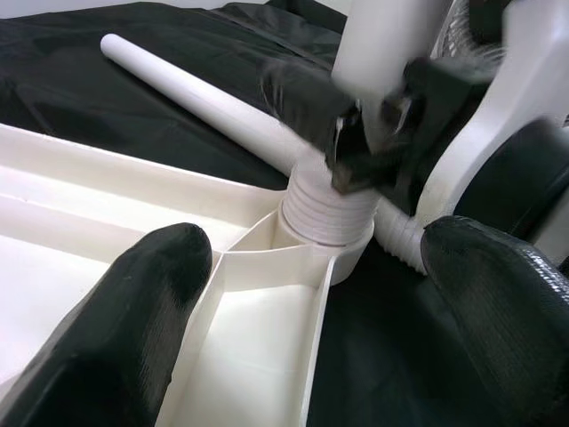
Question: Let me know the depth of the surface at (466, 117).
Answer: About 0.097 m from the camera.

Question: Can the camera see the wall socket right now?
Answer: no

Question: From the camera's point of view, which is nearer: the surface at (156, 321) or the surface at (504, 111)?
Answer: The surface at (156, 321), I think.

